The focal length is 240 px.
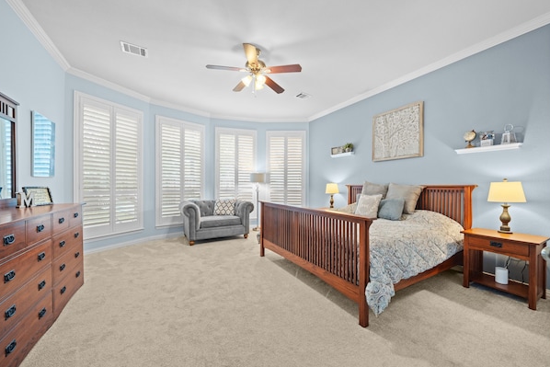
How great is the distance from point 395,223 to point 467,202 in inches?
37.3

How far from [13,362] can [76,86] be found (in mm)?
3692

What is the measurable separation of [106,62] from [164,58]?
0.86 meters

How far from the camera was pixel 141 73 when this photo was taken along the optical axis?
372 cm

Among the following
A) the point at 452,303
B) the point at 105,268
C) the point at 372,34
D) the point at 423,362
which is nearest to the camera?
the point at 423,362

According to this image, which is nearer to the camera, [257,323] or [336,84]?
[257,323]

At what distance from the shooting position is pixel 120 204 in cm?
428

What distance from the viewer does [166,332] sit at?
6.05ft

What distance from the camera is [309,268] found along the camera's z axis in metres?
2.66

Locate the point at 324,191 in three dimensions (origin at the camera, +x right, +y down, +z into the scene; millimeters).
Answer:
(1162, 202, 5627)

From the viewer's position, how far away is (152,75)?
3808 mm

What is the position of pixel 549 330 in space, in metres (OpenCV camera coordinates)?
(2.09, 1.12, 1.77)

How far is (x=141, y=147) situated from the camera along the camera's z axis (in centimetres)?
461

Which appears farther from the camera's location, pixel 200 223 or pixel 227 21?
pixel 200 223

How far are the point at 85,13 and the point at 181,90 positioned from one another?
1916mm

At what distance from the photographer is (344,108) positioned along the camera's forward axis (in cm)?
504

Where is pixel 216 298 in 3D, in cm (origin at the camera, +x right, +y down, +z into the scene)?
(-57, 113, 237)

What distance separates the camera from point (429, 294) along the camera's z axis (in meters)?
2.40

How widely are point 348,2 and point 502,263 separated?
3271 mm

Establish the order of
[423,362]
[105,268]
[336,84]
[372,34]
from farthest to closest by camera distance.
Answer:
1. [336,84]
2. [105,268]
3. [372,34]
4. [423,362]

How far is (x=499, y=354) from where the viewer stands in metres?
1.55

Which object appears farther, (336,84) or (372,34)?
(336,84)

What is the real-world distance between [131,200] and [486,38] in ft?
18.7
